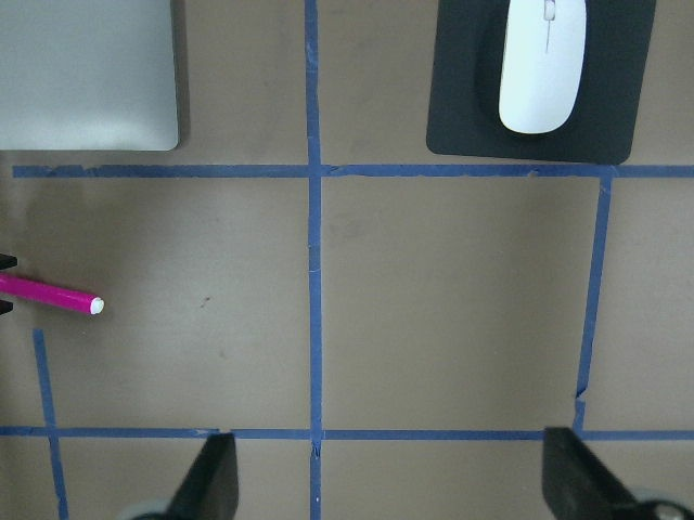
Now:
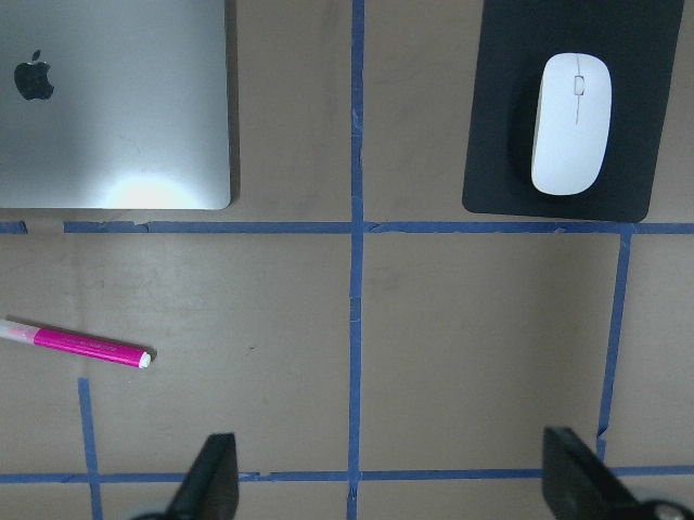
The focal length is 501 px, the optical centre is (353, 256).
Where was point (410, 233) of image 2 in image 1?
[371, 176]
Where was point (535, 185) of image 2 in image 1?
[503, 123]
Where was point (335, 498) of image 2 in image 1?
[297, 457]
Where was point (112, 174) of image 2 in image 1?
[56, 114]
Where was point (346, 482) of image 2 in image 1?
[309, 441]
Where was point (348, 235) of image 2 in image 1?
[305, 179]
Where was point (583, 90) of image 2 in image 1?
[554, 14]
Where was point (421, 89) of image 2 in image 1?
[379, 18]
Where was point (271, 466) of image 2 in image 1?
[230, 422]
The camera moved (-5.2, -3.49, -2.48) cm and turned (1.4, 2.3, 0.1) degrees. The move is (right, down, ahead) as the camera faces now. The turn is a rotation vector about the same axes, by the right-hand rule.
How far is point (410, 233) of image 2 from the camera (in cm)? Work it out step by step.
Match in image 1: (371, 176)
Lens distortion: small
With the camera's turn undone = (371, 176) rotated by (-1.4, -2.3, -0.1) degrees = (351, 189)
Shift in x = 351 − 410 = -59 px
Pixels from centre = 351 − 353 = -2 px
Depth = (focal length × move right − pixels from centre × move ahead) ÷ shift = (501 × (-5.2) − (-2) × (-2.48)) ÷ (-59) = (-2605.2 − 4.96) ÷ (-59) = -2610.16 ÷ (-59) = 44.2 cm
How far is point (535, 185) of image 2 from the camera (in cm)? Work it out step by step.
Match in image 1: (503, 123)
Lens distortion: small
With the camera's turn undone = (503, 123) rotated by (-1.4, -2.3, -0.1) degrees = (480, 137)
Shift in x = 480 − 535 = -55 px
Pixels from centre = 480 − 353 = 127 px
Depth = (focal length × move right − pixels from centre × move ahead) ÷ shift = (501 × (-5.2) − 127 × (-2.48)) ÷ (-55) = (-2605.2 − (-314.96)) ÷ (-55) = -2290.24 ÷ (-55) = 41.6 cm
